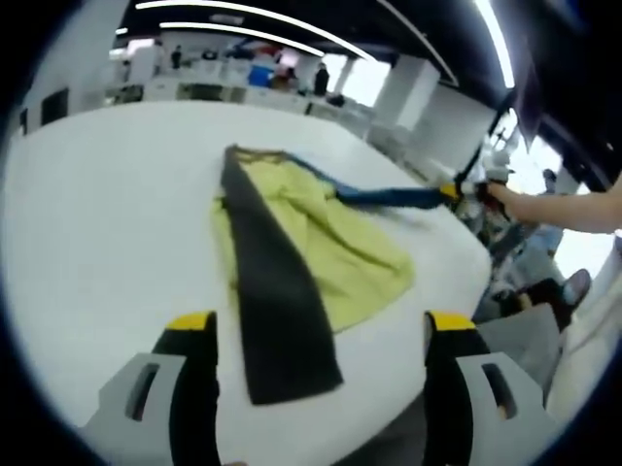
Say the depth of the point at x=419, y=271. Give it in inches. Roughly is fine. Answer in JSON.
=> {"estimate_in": 13}
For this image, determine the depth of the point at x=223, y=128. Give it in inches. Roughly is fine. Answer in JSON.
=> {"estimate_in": 21}
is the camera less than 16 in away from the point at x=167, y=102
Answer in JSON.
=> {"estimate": false}
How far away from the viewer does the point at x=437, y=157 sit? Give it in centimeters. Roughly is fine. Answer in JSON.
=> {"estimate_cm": 429}
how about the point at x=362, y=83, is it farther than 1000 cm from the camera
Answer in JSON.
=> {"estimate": false}
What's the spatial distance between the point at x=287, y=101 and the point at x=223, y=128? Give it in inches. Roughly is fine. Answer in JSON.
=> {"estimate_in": 78}
